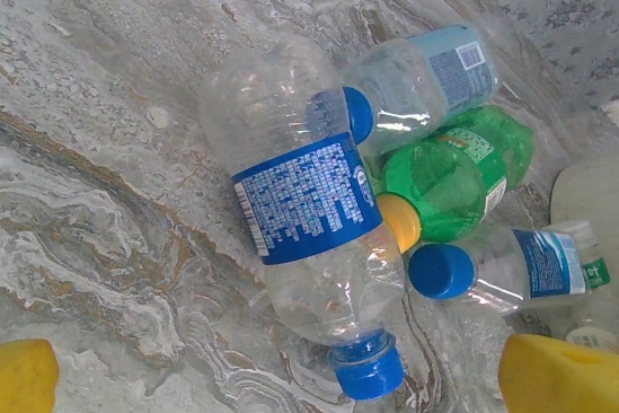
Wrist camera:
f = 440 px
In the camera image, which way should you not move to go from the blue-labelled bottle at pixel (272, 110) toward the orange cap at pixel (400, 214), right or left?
Left

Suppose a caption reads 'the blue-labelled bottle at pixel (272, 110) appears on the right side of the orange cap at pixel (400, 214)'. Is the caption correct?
No

